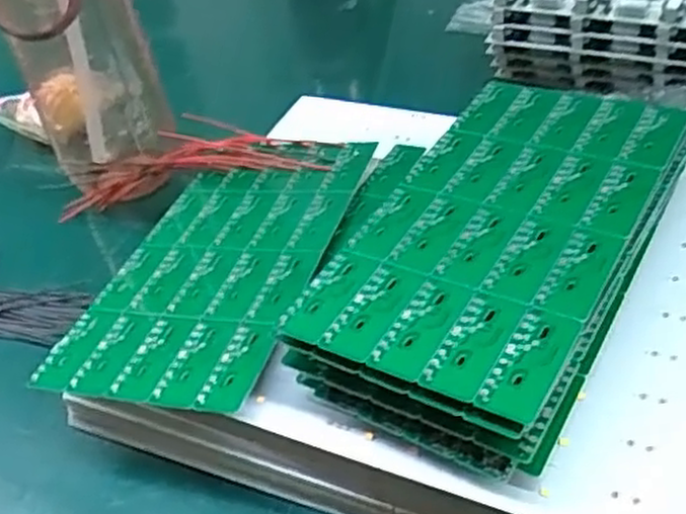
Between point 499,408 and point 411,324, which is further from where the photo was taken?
point 411,324

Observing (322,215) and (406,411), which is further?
(322,215)

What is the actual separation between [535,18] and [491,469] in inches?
13.25

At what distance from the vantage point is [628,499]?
251mm

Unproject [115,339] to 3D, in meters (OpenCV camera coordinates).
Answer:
(-0.099, 0.036, 0.338)

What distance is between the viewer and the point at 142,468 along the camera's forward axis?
1.100 feet

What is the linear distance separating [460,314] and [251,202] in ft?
0.538

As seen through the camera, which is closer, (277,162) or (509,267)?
(509,267)

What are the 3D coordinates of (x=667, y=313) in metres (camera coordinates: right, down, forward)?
(0.134, 0.023, 0.313)

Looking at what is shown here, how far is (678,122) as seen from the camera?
1.109 feet

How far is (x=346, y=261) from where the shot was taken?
0.306m

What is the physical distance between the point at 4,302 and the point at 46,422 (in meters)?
0.101

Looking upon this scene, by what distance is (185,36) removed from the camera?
104.2 cm

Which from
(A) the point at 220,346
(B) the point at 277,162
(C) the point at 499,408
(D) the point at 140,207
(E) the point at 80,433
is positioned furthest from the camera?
(D) the point at 140,207

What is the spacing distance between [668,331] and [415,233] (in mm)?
109

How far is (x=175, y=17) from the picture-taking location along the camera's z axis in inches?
39.80

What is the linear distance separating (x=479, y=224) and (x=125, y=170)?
0.238 meters

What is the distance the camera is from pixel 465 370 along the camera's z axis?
0.253 meters

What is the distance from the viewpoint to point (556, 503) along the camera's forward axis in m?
0.255

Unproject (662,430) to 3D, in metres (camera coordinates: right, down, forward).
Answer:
(0.114, 0.062, 0.271)

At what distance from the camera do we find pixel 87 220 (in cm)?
48.7

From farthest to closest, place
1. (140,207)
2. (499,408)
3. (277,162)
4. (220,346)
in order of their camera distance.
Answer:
1. (140,207)
2. (277,162)
3. (220,346)
4. (499,408)

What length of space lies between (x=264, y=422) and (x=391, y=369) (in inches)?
2.60
